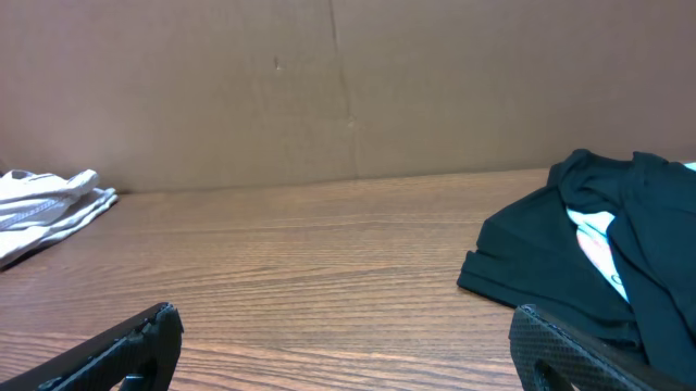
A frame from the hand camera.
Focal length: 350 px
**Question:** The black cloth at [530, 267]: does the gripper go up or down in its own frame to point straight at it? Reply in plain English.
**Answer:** For pointing at the black cloth at [530, 267], the required vertical shift in the end effector's frame is down.

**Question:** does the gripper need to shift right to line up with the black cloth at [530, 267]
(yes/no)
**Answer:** Yes.

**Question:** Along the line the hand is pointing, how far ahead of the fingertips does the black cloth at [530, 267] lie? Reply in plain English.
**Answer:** The black cloth at [530, 267] lies ahead of the gripper tips, along the gripper axis, by 8.8 in.

